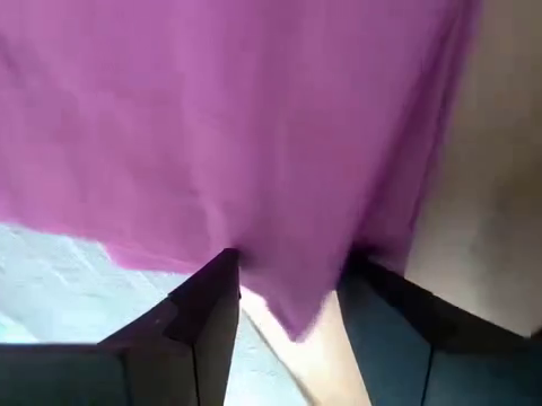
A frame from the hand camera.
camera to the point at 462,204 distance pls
Approx. 0.08 meters.
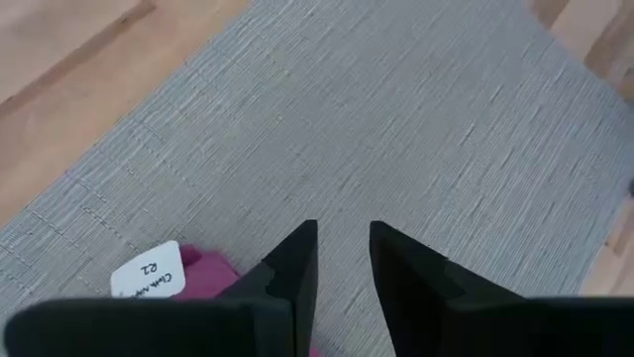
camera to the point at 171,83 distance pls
Approx. 0.24 meters.
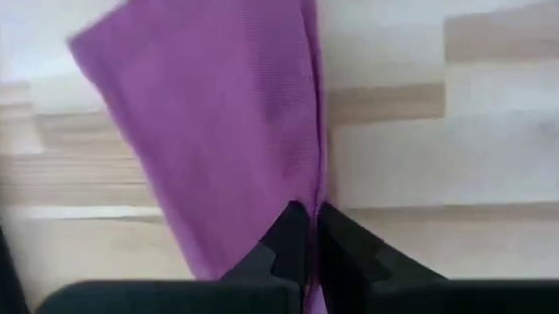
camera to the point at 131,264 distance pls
Approx. 0.21 meters.
